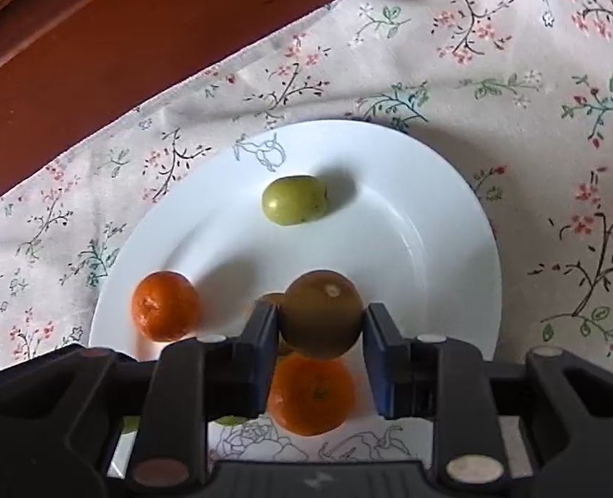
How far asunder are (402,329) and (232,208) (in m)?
0.118

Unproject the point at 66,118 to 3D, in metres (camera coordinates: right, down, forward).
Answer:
(-0.177, -0.092, 0.356)

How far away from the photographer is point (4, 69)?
12.17 inches

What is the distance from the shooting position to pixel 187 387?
8.2 centimetres

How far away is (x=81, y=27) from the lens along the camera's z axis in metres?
0.301

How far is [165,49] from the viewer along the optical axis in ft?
1.082

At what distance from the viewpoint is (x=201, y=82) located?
348 mm

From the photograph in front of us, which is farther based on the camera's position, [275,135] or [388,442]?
[275,135]

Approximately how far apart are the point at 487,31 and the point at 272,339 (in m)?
0.229

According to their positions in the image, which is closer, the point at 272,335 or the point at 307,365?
the point at 272,335

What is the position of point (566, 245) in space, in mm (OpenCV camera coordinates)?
(105, 1, 198)

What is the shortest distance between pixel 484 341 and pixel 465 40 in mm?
179

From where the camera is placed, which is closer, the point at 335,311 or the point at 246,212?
the point at 335,311

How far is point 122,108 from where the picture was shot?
1.183 ft

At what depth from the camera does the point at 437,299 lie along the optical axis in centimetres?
20.3

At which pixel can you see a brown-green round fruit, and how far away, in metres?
[322,314], 0.137 metres

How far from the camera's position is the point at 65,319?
30.0 centimetres

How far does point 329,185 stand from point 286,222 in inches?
1.13
